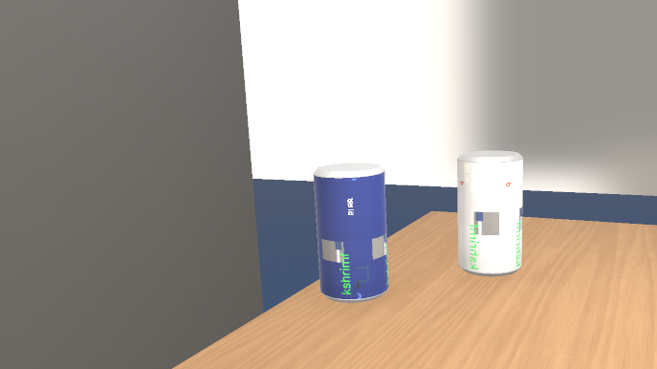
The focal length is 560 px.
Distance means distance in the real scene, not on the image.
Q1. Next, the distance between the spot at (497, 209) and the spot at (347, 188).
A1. approx. 15.9cm

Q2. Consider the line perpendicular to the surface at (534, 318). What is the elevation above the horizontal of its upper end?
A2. approx. 90 deg

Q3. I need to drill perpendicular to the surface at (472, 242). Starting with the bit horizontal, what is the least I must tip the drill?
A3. approx. 0 deg

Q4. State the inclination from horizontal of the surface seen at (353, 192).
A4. approx. 90 deg

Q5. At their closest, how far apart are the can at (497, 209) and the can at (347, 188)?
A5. approx. 8.7cm

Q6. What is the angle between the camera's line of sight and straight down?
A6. approx. 81 deg

